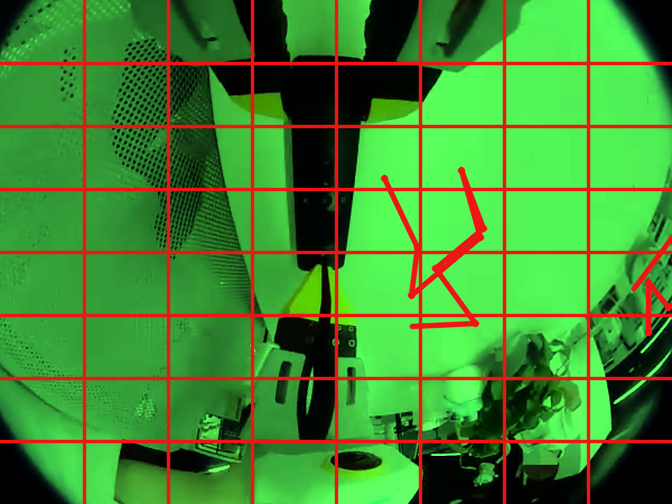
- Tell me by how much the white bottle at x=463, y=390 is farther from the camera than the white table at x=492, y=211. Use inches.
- 10.9 inches
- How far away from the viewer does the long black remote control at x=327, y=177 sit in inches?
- 5.1 inches
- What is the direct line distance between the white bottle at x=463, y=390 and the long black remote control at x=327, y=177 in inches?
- 23.4 inches
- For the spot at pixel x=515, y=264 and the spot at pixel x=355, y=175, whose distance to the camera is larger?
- The spot at pixel x=515, y=264
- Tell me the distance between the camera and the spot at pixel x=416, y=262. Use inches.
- 8.3 inches
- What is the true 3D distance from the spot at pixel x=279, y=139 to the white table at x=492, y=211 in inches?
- 7.1 inches
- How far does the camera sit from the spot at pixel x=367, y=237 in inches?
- 7.4 inches
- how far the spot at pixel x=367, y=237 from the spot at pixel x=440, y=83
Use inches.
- 5.0 inches
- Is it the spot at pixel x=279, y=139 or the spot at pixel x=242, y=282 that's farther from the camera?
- The spot at pixel x=242, y=282
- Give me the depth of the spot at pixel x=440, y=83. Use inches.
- 4.1 inches
